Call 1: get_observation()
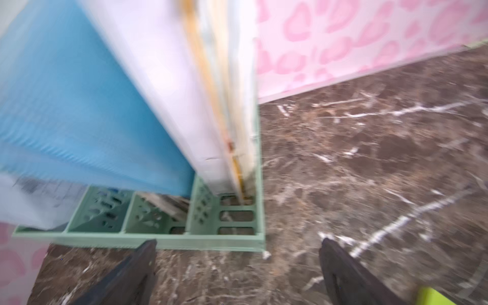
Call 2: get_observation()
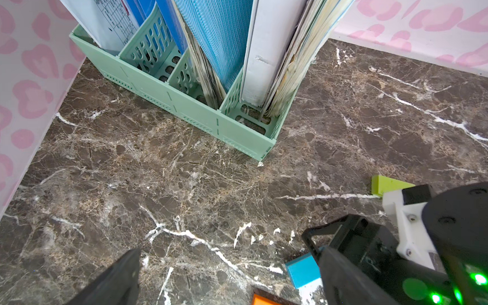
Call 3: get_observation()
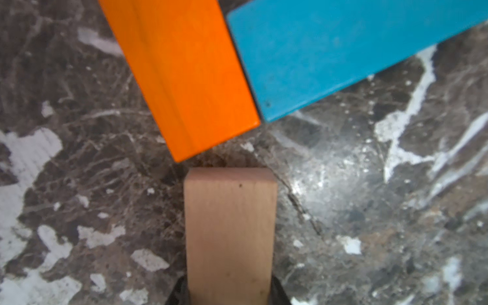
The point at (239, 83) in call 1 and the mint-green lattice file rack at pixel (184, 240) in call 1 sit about 0.169 m from each other.
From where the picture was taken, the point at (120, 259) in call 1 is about 0.271 m away.
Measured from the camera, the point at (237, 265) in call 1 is 0.241 m away.
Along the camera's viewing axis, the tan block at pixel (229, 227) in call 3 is 0.070 m out.
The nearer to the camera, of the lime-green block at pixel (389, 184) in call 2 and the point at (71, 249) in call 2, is the point at (71, 249) in call 2.
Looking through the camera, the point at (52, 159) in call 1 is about 0.100 m away.
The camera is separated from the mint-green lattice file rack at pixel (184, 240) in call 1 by 0.195 m.
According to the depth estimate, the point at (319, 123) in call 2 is 0.358 m from the camera.
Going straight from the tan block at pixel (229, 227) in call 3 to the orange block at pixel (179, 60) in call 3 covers 0.049 m.
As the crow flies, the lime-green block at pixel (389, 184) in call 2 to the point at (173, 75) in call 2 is 0.371 m.
